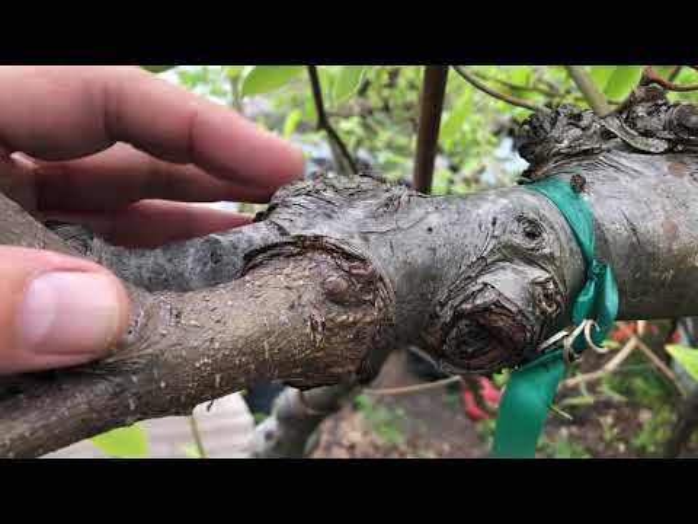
Pixel [348, 319] — depth?
Answer:
226 millimeters
From where the camera stands, is the green leaf near [268, 79] or the green plastic ribbon closer?
Answer:
the green plastic ribbon
Is pixel [258, 179] nearer than 200 millimeters to the camera or not? Answer yes or no.
Answer:
no
